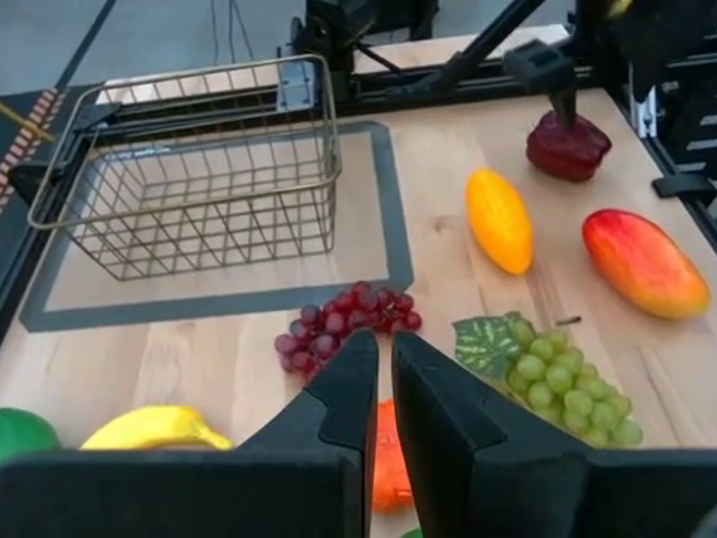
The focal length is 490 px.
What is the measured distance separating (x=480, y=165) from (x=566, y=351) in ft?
0.927

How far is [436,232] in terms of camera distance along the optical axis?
1.711 feet

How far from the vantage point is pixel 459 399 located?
0.239 ft

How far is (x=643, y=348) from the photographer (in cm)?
42.1

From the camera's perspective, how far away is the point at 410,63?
729mm

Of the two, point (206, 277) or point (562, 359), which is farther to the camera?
point (206, 277)

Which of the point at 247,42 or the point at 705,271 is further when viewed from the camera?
the point at 247,42

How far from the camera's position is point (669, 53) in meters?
0.370

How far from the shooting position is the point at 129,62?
2.589 meters

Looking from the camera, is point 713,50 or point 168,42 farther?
point 168,42

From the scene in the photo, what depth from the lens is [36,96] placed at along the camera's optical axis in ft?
8.044

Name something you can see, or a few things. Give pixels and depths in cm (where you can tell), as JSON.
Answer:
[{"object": "dark red fruit", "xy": [568, 145], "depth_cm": 52.8}, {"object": "wire basket", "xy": [200, 178]}]

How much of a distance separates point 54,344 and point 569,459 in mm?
541

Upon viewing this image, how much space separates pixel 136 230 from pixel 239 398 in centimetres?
26.3

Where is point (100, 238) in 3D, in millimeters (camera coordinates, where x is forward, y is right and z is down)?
(552, -302, -36)

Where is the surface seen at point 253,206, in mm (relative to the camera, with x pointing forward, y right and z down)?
(571, -126, -74)

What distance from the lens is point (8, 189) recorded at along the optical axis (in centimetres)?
198.1

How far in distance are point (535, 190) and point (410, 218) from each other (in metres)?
0.146
